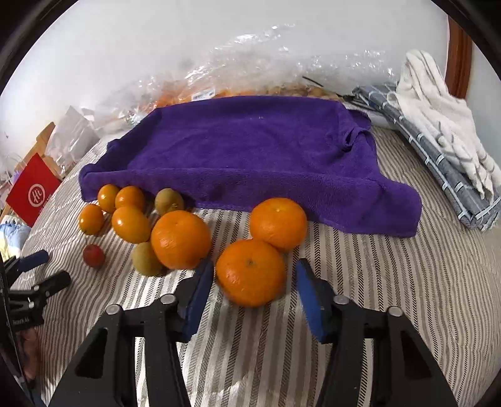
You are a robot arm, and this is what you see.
Prompt: Does a 0.09 meters opening suffice to grasp the orange near (x=249, y=267) across its width?
(A) Yes
(B) No
Response: (A) Yes

Prompt: Tell me the distance between the camera and the purple towel near (x=228, y=153).
(A) 0.218 meters
(B) 0.112 meters
Response: (A) 0.218 meters

Prompt: What's the z-distance of the orange near (x=249, y=267) from the camera?
(A) 0.058 meters
(B) 0.102 meters
(C) 0.033 meters
(D) 0.181 meters
Response: (B) 0.102 meters

